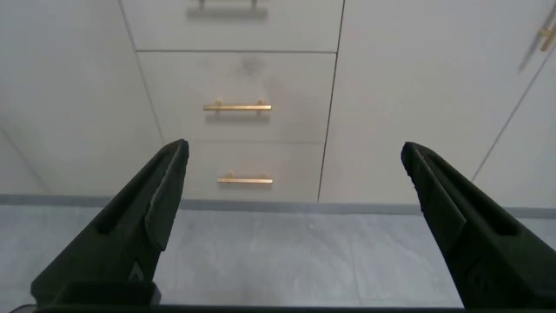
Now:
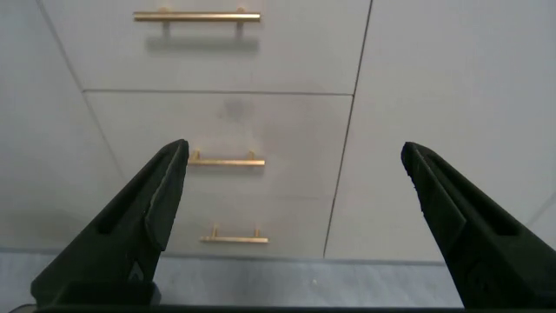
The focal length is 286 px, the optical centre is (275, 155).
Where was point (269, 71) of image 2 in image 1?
[274, 34]
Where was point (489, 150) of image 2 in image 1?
[447, 103]
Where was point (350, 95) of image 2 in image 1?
[334, 53]
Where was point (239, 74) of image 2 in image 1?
[252, 36]
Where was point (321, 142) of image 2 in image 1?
[313, 93]
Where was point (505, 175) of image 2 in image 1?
[462, 126]
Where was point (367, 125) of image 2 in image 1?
[349, 79]
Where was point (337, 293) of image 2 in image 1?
[330, 232]
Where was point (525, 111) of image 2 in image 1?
[469, 68]
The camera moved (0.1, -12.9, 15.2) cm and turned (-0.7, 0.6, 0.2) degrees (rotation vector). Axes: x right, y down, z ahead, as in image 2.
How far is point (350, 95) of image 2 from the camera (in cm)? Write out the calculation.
Match in image 1: (334, 53)
Lens distortion: small
Corrected for the turn = (334, 53) rotated by (0.7, -0.6, -0.2) degrees = (331, 49)
Shift in y = 49 - 95 = -46 px
Pixels from centre = 49 - 155 = -106 px
Depth = (focal length · move down - pixels from centre · move ahead) / shift = (286 · (-12.9) - (-106) · 15.2) / (-46) = (-3689.4 - (-1611.2)) / (-46) = -2078.2 / (-46) = 45.2 cm
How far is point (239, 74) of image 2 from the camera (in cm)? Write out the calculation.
Match in image 1: (252, 36)
Lens distortion: small
Corrected for the turn = (252, 36) rotated by (0.7, -0.6, -0.2) degrees = (248, 32)
Shift in y = 32 - 74 = -42 px
Pixels from centre = 32 - 155 = -123 px
Depth = (focal length · move down - pixels from centre · move ahead) / shift = (286 · (-12.9) - (-123) · 15.2) / (-42) = (-3689.4 - (-1869.6)) / (-42) = -1819.8 / (-42) = 43.3 cm
